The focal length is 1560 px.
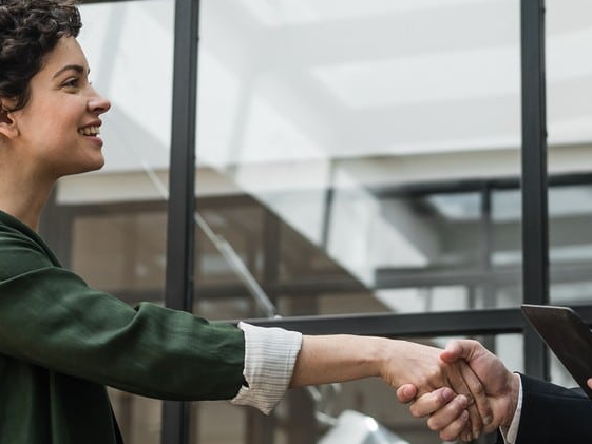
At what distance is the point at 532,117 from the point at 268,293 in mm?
914

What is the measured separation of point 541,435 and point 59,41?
1.22 m

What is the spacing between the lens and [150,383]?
2658 mm

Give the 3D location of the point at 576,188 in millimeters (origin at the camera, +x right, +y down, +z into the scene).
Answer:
(782, -94, 4318)

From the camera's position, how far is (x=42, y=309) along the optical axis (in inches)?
105

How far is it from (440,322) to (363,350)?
1.41 metres

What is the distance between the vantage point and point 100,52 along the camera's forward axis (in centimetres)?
479

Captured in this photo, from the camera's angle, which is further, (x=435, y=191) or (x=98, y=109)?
(x=435, y=191)

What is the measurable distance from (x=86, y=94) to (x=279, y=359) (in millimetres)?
707

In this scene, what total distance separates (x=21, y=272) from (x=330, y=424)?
1.93m

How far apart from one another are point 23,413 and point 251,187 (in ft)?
6.55

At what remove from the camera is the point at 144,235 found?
4.66 m

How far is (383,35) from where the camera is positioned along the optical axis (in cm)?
457

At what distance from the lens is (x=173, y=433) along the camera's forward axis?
4.46m

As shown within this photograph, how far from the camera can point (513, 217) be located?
4344 millimetres

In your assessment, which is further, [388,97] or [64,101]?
[388,97]

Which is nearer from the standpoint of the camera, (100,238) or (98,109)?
(98,109)

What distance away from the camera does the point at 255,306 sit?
14.9ft

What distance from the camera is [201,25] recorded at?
15.4 ft

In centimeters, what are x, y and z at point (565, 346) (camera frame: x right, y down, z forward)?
(43, 20, 248)

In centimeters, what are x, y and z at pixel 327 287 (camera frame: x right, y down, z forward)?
(9, 19, 448)
